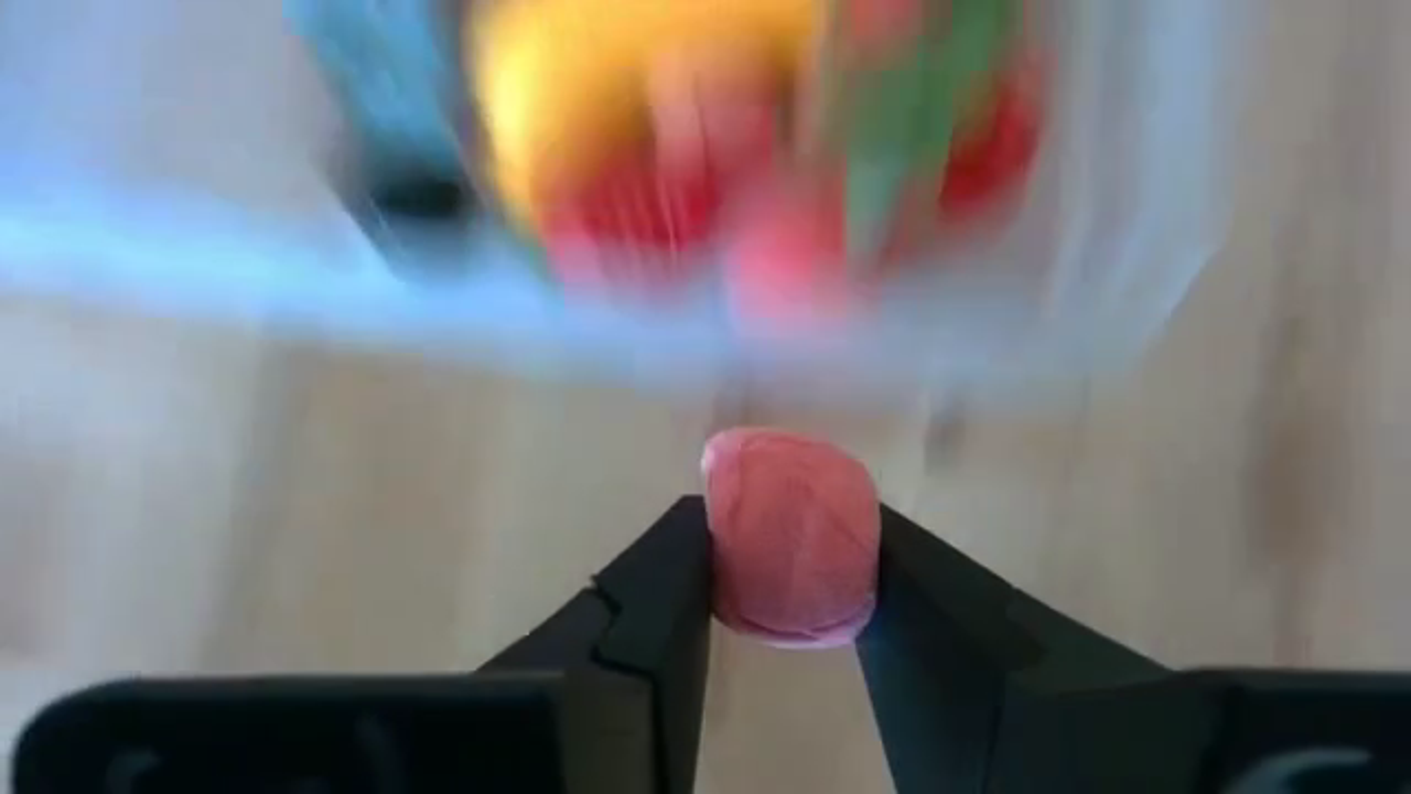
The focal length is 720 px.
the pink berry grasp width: 2 centimetres
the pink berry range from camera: 9 centimetres
